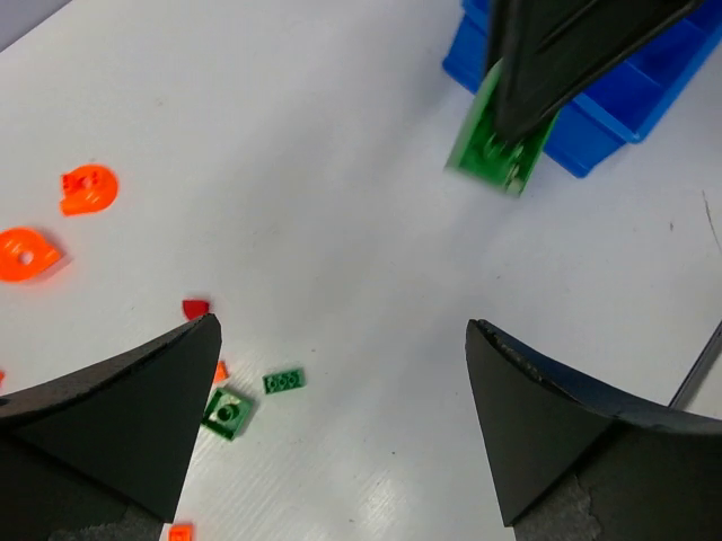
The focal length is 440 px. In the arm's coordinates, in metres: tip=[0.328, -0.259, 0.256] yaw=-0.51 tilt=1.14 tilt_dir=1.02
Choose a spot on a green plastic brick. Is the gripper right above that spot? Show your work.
Green plastic brick: pixel (287, 380)
Going straight down, the gripper lands at: (332, 364)
Offset right in the picture ~ -0.039 m
Offset up in the picture ~ -0.015 m
Picture right, in the arm's axes = (cos(yaw), sin(yaw)) = (cos(-0.51), sin(-0.51)) = (0.873, -0.488)
Picture up, in the arm's axes = (-sin(yaw), cos(yaw)) = (0.488, 0.873)
Move = offset right * picture right + offset up * picture up = -0.039 * (0.873, -0.488) + (-0.015) * (0.488, 0.873) = (-0.041, 0.006) m
Target = tip + move = (0.328, -0.259) + (-0.041, 0.006) = (0.287, -0.253) m
Distance to move = sqrt((-0.041)**2 + 0.006**2) = 0.041 m
Lined up (within 0.02 m)? 0.041 >= 0.02, so no
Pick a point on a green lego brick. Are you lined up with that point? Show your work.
Green lego brick: pixel (227, 414)
Going straight down, the gripper lands at: (332, 364)
Offset right in the picture ~ -0.085 m
Offset up in the picture ~ -0.043 m
Picture right, in the arm's axes = (cos(yaw), sin(yaw)) = (cos(-0.51), sin(-0.51)) = (0.873, -0.488)
Picture up, in the arm's axes = (-sin(yaw), cos(yaw)) = (0.488, 0.873)
Move = offset right * picture right + offset up * picture up = -0.085 * (0.873, -0.488) + (-0.043) * (0.488, 0.873) = (-0.095, 0.004) m
Target = tip + move = (0.328, -0.259) + (-0.095, 0.004) = (0.233, -0.255) m
Distance to move = sqrt((-0.095)**2 + 0.004**2) = 0.095 m
Lined up (within 0.02 m)? 0.095 >= 0.02, so no
